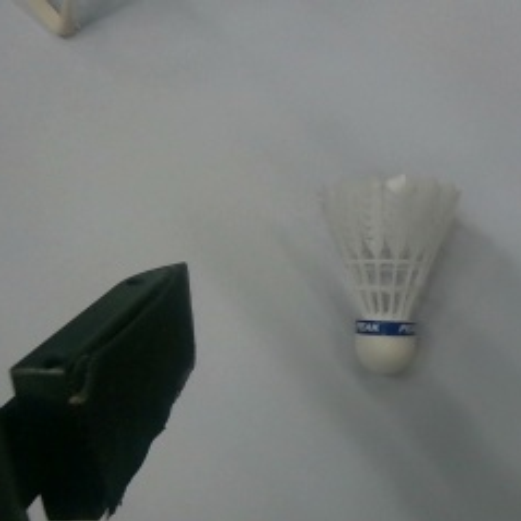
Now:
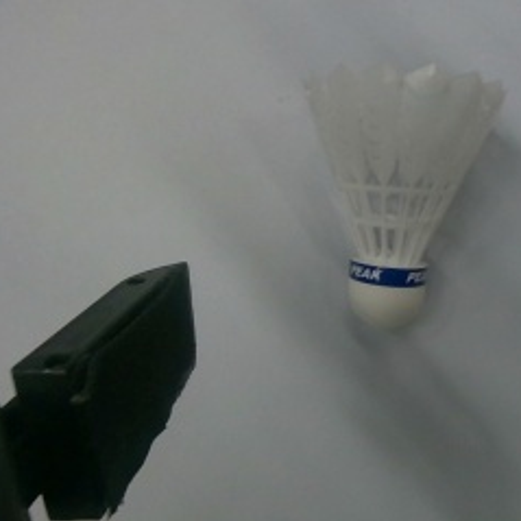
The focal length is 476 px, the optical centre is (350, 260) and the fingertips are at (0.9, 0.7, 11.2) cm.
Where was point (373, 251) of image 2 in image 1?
[373, 310]
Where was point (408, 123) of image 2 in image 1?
[391, 213]
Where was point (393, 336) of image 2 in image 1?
[392, 380]
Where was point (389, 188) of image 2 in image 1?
[380, 260]
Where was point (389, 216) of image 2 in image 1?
[382, 282]
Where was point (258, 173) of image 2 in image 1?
[281, 261]
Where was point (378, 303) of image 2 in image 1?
[377, 350]
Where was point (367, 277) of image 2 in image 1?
[368, 330]
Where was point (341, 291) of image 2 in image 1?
[349, 348]
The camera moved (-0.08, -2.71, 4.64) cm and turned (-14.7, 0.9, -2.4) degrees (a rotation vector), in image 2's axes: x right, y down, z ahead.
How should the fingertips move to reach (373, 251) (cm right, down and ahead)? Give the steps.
Match in image 1: (373, 310)
Lens distortion: small
With the camera's turn undone = (373, 310) rotated by (14.7, -0.9, 2.4) degrees = (366, 188)
Shift in y = 188 - 251 = -63 px
Pixels from centre = 188 - 260 = -72 px
Depth = (focal length * move down - pixels from centre * move ahead) / shift = (476 * (-2.71) - (-72) * 4.64) / (-63) = (-1289.96 - (-334.08)) / (-63) = -955.88 / (-63) = 15.2 cm
Right of the camera = (x - centre x) * depth / focal length = (373 - 350) * 15.2 / 476 = 0.7 cm
Down from the camera = (y - centre y) * depth / focal length = (251 - 260) * 15.2 / 476 = -0.3 cm
Offset = (right, down, depth) - fingertips = (0.7, -0.3, 15.2) - (0.9, 0.7, 11.2) = (-0.2, -1.0, 4.0) cm
Between the fingers? no
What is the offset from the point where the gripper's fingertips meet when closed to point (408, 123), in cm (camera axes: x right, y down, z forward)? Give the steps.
Match in image 1: (391, 213)
Lens distortion: small
With the camera's turn undone = (391, 213) rotated by (14.7, -0.9, 2.4) degrees = (390, 86)
Shift in y = 86 - 123 = -37 px
Pixels from centre = 86 - 260 = -174 px
Depth = (focal length * move down - pixels from centre * move ahead) / shift = (476 * (-2.71) - (-174) * 4.64) / (-37) = (-1289.96 - (-807.36)) / (-37) = -482.6 / (-37) = 13.0 cm
Right of the camera = (x - centre x) * depth / focal length = (408 - 350) * 13.0 / 476 = 1.6 cm
Down from the camera = (y - centre y) * depth / focal length = (123 - 260) * 13.0 / 476 = -3.7 cm
Offset = (right, down, depth) - fingertips = (1.6, -3.7, 13.0) - (0.9, 0.7, 11.2) = (0.7, -4.4, 1.8) cm
Between the fingers? no
